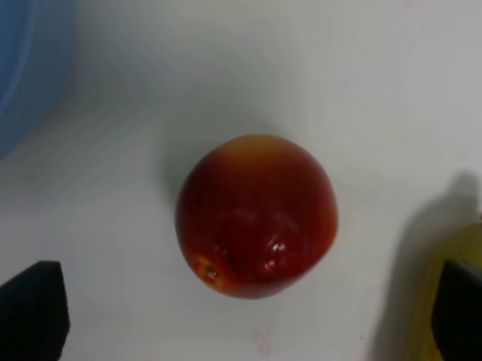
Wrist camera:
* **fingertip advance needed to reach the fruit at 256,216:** 2.4 inches
